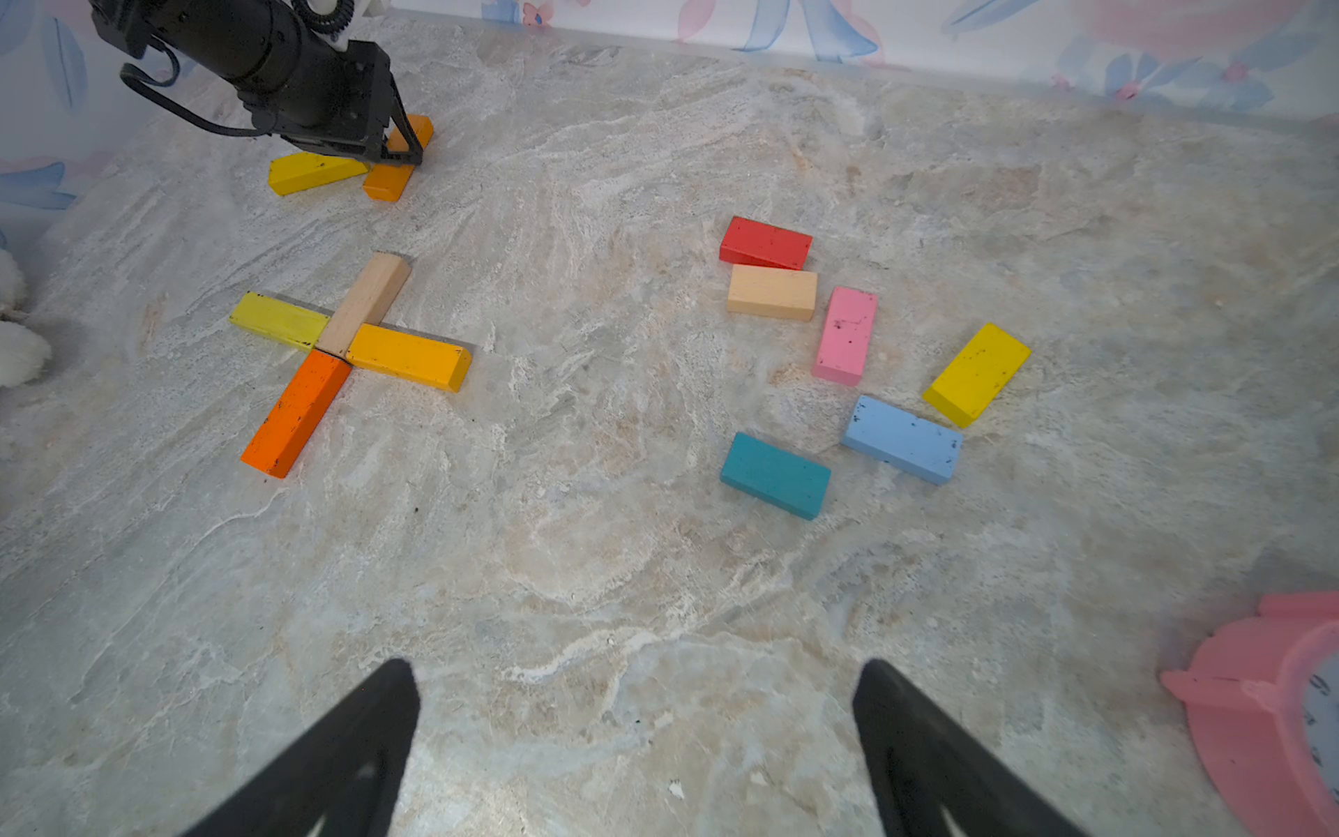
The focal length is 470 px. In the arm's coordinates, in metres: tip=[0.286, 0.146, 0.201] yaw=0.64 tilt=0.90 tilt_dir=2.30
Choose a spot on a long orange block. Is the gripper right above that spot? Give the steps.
Long orange block: pixel (276, 446)
Going straight down, the gripper lands at: (678, 663)
Offset right in the picture ≈ -0.278 m
Offset up in the picture ≈ 0.124 m
Picture right, in the arm's axes = (cos(yaw), sin(yaw)) = (cos(0.64), sin(0.64)) = (0.802, 0.597)
Picture up, in the arm's axes = (-sin(yaw), cos(yaw)) = (-0.597, 0.802)
Move = offset right * picture right + offset up * picture up = -0.278 * (0.802, 0.597) + 0.124 * (-0.597, 0.802) = (-0.297, -0.067) m
Goal = tip + move = (0.286, 0.146) + (-0.297, -0.067) = (-0.011, 0.079) m
Length of the move = sqrt((-0.297)^2 + (-0.067)^2) = 0.304 m
Lined up (within 0.02 m)? 0.304 >= 0.02, so no
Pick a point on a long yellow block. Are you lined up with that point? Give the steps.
Long yellow block: pixel (415, 358)
Going straight down, the gripper lands at: (678, 663)
Offset right in the picture ≈ -0.186 m
Offset up in the picture ≈ 0.184 m
Picture right, in the arm's axes = (cos(yaw), sin(yaw)) = (cos(0.64), sin(0.64)) = (0.802, 0.597)
Picture up, in the arm's axes = (-sin(yaw), cos(yaw)) = (-0.597, 0.802)
Move = offset right * picture right + offset up * picture up = -0.186 * (0.802, 0.597) + 0.184 * (-0.597, 0.802) = (-0.259, 0.037) m
Goal = tip + move = (0.286, 0.146) + (-0.259, 0.037) = (0.027, 0.183) m
Length of the move = sqrt((-0.259)^2 + 0.037^2) = 0.262 m
Lined up (within 0.02 m)? 0.262 >= 0.02, so no
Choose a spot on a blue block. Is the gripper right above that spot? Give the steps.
Blue block: pixel (774, 475)
Going straight down, the gripper lands at: (678, 663)
Offset right in the picture ≈ 0.060 m
Offset up in the picture ≈ 0.097 m
Picture right, in the arm's axes = (cos(yaw), sin(yaw)) = (cos(0.64), sin(0.64)) = (0.802, 0.597)
Picture up, in the arm's axes = (-sin(yaw), cos(yaw)) = (-0.597, 0.802)
Move = offset right * picture right + offset up * picture up = 0.060 * (0.802, 0.597) + 0.097 * (-0.597, 0.802) = (-0.010, 0.114) m
Goal = tip + move = (0.286, 0.146) + (-0.010, 0.114) = (0.276, 0.260) m
Length of the move = sqrt((-0.010)^2 + 0.114^2) = 0.114 m
Lined up (within 0.02 m)? 0.114 >= 0.02, so no
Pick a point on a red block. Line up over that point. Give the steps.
Red block: pixel (760, 245)
Going straight down, the gripper lands at: (678, 663)
Offset right in the picture ≈ 0.066 m
Offset up in the picture ≈ 0.260 m
Picture right, in the arm's axes = (cos(yaw), sin(yaw)) = (cos(0.64), sin(0.64)) = (0.802, 0.597)
Picture up, in the arm's axes = (-sin(yaw), cos(yaw)) = (-0.597, 0.802)
Move = offset right * picture right + offset up * picture up = 0.066 * (0.802, 0.597) + 0.260 * (-0.597, 0.802) = (-0.102, 0.248) m
Goal = tip + move = (0.286, 0.146) + (-0.102, 0.248) = (0.184, 0.394) m
Length of the move = sqrt((-0.102)^2 + 0.248^2) = 0.268 m
Lined up before the move (within 0.02 m)? 0.268 >= 0.02, so no
